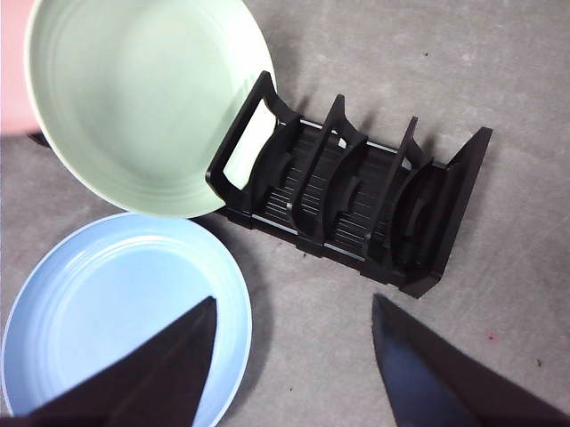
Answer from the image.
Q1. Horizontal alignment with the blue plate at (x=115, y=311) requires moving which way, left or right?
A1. Left

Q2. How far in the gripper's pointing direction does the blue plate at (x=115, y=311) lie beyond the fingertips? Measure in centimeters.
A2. ~18.6 cm

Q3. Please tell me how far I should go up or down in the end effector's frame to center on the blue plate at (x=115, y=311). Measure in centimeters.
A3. 13.2 cm down

